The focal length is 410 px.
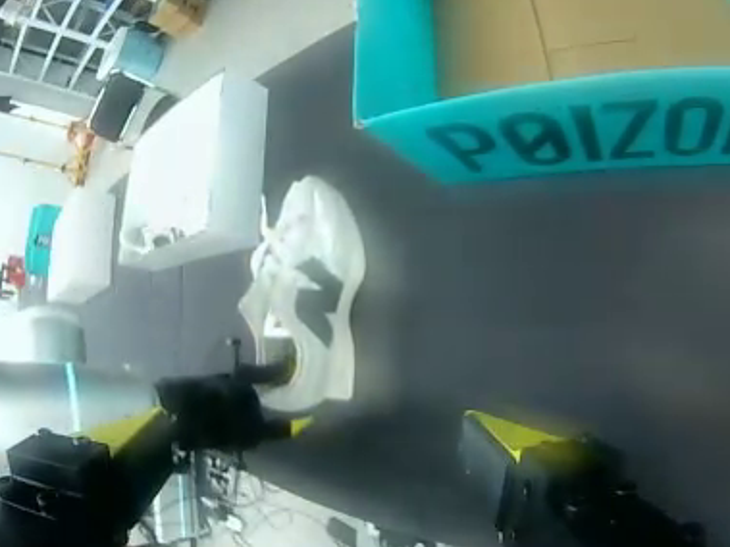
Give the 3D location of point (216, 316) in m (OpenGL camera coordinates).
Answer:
(-0.255, -0.076, -0.669)

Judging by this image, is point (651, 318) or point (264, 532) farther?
point (264, 532)

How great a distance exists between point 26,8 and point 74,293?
3543 millimetres

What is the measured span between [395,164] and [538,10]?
0.866 ft

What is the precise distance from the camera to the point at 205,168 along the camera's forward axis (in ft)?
2.260

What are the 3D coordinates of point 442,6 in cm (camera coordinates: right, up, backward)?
(11.0, 34.6, -44.5)

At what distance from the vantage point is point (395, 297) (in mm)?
462

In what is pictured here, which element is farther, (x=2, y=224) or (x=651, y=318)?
(x=2, y=224)

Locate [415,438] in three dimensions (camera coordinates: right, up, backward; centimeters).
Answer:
(5.8, -18.1, -42.3)

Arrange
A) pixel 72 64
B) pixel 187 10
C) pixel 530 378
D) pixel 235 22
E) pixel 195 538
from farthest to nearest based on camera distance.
pixel 72 64 > pixel 187 10 > pixel 235 22 > pixel 195 538 > pixel 530 378

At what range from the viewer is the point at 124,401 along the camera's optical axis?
287 millimetres

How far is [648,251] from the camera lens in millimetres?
303

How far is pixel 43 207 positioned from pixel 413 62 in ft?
6.027

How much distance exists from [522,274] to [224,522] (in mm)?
2085

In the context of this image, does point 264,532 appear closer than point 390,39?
No

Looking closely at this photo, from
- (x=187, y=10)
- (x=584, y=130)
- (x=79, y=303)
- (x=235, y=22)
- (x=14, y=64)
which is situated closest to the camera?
(x=584, y=130)

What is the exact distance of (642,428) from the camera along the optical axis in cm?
28.5

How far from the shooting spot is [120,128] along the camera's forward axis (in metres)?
1.502

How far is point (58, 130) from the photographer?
11.718 ft

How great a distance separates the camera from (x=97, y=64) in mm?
3621

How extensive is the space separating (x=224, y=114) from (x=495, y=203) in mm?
432

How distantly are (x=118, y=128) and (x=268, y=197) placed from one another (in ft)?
4.578

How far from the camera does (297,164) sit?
585 millimetres
